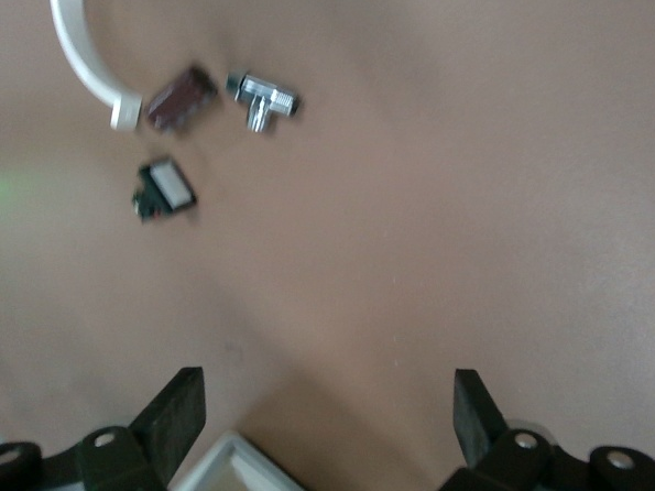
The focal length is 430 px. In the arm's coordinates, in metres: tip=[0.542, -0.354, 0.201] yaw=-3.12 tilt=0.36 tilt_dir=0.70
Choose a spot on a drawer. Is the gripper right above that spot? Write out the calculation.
Drawer: at (233, 461)
Going straight down, the gripper lands at: (412, 232)
Gap right in the image ≈ -0.188 m
Gap up in the image ≈ -0.269 m
Image right, in the arm's axes = (cos(yaw), sin(yaw)) = (cos(-3.12), sin(-3.12)) = (-1.000, -0.022)
Image up, in the arm's axes = (-sin(yaw), cos(yaw)) = (0.022, -1.000)
Move = gap right · image right + gap up · image up = -0.188 · (-1.000, -0.022) + (-0.269) · (0.022, -1.000) = (0.182, 0.273) m
Goal = tip + move = (0.542, -0.354) + (0.182, 0.273) = (0.724, -0.081) m
Distance to move = √(0.182² + 0.273²) = 0.328 m
Lined up (within 0.02 m)? 0.328 ≥ 0.02, so no
